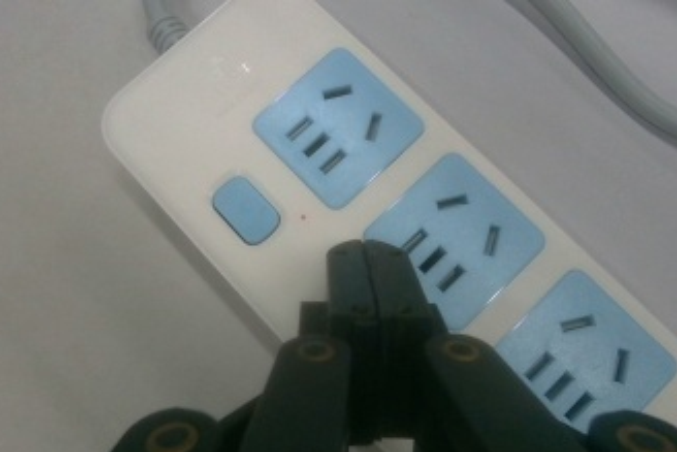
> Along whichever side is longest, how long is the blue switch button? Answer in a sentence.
It's 1.8 cm long.
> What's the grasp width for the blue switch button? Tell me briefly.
Close to 1.1 cm.
